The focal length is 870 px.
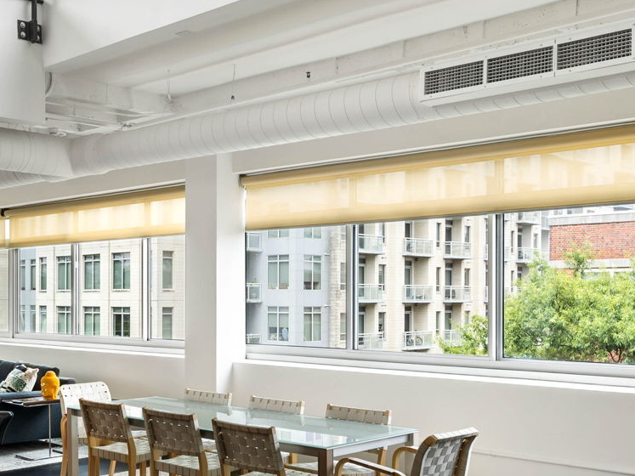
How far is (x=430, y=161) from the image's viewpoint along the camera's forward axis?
6.97 metres

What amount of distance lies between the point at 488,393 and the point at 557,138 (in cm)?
183

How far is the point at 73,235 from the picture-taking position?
9601mm

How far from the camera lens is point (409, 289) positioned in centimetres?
750

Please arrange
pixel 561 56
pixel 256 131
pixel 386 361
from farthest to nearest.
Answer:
pixel 386 361
pixel 256 131
pixel 561 56

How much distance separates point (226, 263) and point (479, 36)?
346cm

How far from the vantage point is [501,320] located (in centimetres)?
700

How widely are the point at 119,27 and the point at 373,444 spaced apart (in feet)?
9.69

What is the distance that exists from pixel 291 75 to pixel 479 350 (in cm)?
262

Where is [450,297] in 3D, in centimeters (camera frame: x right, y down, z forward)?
(101, 49, 729)

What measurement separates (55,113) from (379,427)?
11.6 ft

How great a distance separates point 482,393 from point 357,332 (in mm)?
1493

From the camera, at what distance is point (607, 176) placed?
622 cm

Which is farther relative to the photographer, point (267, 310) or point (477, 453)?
point (267, 310)

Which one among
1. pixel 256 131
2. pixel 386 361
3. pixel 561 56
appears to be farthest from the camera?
pixel 386 361

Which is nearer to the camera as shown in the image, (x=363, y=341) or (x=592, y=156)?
(x=592, y=156)

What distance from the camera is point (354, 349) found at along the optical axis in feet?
25.2

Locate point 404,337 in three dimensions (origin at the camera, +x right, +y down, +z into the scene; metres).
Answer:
(0.68, 0.84, 7.45)

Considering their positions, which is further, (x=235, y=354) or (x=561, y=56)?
(x=235, y=354)

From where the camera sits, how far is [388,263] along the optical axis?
7623mm

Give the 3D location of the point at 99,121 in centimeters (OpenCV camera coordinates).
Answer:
(-185, -97, 714)

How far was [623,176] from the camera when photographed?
6172 mm

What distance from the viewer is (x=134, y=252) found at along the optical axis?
9358 mm
